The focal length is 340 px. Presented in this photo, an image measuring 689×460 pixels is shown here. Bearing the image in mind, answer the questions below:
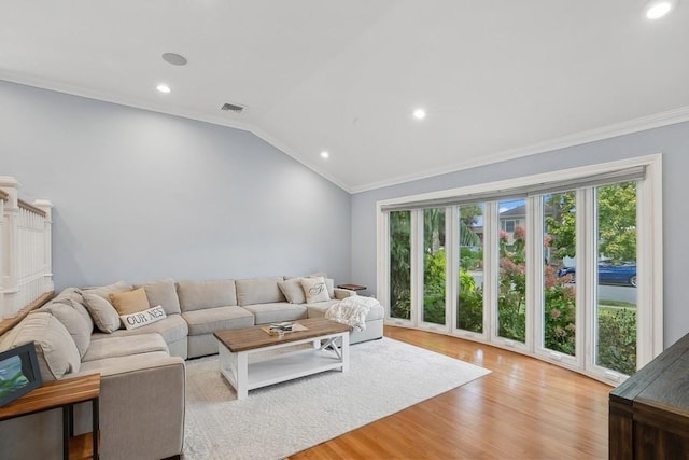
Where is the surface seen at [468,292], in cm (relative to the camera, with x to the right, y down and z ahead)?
(173, 87, 475)

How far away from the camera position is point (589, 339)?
345cm

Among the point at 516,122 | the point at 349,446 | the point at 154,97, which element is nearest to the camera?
the point at 349,446

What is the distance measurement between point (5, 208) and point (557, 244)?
4.92 m

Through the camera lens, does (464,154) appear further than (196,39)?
Yes

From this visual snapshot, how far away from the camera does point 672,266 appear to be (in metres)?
2.82

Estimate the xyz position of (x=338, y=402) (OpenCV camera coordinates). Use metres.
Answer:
(-0.05, 1.42, 2.82)

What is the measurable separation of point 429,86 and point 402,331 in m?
3.47

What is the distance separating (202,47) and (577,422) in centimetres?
442

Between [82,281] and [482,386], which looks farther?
[82,281]

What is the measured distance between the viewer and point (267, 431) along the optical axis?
2400mm

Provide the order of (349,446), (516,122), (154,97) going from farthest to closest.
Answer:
(154,97) → (516,122) → (349,446)

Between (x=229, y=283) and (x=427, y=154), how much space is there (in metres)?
3.26

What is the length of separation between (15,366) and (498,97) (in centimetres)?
393

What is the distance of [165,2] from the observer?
2.61 m

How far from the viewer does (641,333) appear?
3.00 metres

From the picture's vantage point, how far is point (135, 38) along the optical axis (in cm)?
306

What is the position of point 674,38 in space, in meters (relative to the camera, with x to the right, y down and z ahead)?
(2.21, -1.28, 2.29)

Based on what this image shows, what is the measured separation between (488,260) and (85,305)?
453cm

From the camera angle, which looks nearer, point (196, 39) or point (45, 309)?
point (45, 309)

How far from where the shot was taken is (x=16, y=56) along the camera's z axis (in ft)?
11.1

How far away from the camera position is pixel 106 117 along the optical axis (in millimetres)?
4227

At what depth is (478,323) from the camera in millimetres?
4641
